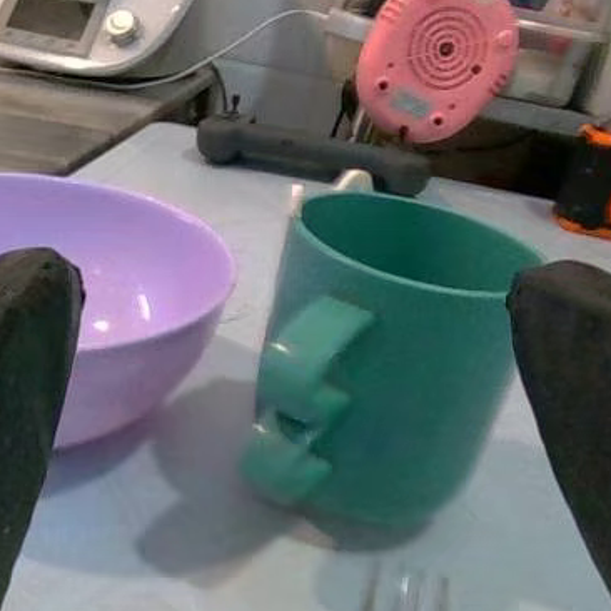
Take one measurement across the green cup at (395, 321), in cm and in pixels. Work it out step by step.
Physical size ≈ 11.2 cm
Opposite edges: (347, 516), (425, 204)
Size in the image = √((425 − 347)² + (516 − 204)²) = 322 px
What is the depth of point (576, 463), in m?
0.083
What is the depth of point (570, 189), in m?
0.586
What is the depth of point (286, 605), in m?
0.189
